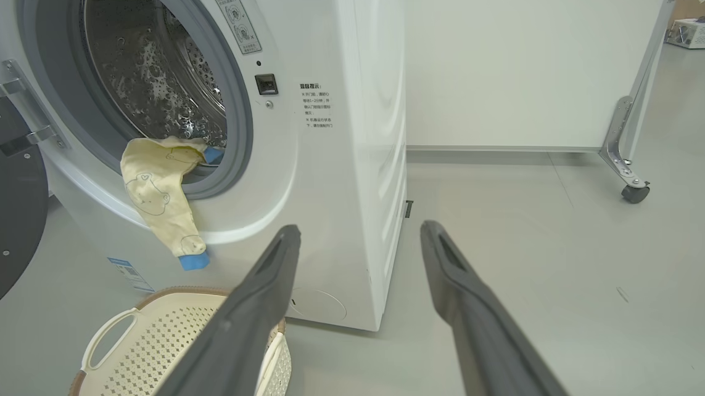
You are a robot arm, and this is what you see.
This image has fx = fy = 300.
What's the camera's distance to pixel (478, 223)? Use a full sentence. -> From the viewpoint of this photo, pixel (478, 223) is 80.0 cm away.
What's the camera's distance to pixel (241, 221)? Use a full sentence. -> From the viewpoint of this photo, pixel (241, 221) is 48.6 cm away.
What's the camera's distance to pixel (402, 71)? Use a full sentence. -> From the viewpoint of this photo, pixel (402, 71) is 61.2 cm away.
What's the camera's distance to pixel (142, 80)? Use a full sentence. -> From the viewpoint of this photo, pixel (142, 80) is 58.1 cm away.
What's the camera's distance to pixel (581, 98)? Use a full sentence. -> From the viewpoint of this photo, pixel (581, 98) is 82.4 cm away.
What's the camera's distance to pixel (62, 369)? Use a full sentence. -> From the viewpoint of this photo, pixel (62, 369) is 60.7 cm away.
